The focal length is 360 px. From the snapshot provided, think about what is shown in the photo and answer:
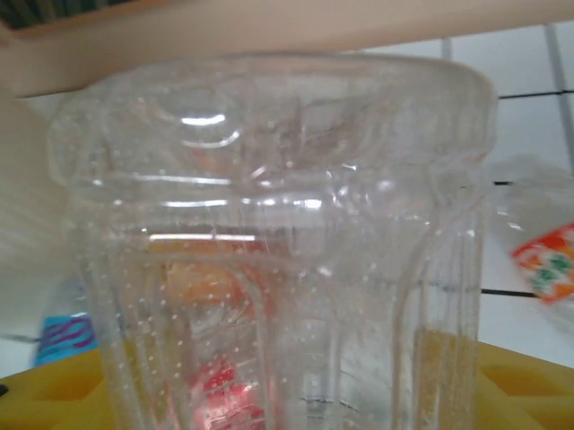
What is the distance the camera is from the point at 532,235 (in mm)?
288

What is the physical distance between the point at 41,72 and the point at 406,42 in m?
0.579

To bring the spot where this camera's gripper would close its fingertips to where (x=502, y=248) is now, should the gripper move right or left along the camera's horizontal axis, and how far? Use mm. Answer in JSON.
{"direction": "right", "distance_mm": 176}

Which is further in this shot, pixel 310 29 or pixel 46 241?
pixel 310 29

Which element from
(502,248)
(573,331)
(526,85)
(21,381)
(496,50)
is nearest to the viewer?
(21,381)

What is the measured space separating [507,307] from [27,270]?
40.5 centimetres

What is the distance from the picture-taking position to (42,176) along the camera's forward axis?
1.029 feet

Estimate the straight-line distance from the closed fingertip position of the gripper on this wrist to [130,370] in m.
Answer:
0.041

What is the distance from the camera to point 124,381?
2.62 inches

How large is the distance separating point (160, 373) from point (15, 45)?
0.678 m

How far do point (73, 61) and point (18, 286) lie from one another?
402 millimetres

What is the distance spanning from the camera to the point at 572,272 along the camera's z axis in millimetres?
224

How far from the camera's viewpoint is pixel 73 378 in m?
0.070

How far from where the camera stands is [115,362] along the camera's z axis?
73 millimetres

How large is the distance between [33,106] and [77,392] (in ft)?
2.413

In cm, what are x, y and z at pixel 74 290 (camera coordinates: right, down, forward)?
(-20.0, 6.8, 33.1)

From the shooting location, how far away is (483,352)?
7.4 cm

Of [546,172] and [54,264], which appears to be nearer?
[546,172]

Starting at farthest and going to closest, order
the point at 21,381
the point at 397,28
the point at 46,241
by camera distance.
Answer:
1. the point at 397,28
2. the point at 46,241
3. the point at 21,381

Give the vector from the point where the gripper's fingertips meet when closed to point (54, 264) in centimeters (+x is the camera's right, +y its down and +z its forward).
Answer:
(-22.3, 0.9, 24.1)

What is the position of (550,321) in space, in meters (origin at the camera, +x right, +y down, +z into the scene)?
(0.194, 0.075, 0.258)

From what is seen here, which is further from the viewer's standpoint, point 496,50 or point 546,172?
point 496,50

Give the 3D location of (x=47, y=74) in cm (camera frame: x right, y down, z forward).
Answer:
(-40.2, -24.3, 59.0)

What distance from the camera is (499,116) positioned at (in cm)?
34.4

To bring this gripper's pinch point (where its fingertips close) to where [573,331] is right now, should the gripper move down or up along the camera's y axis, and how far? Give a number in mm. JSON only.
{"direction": "down", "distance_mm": 47}

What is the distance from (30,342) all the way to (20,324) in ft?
0.173

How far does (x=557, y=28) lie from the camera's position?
36.9cm
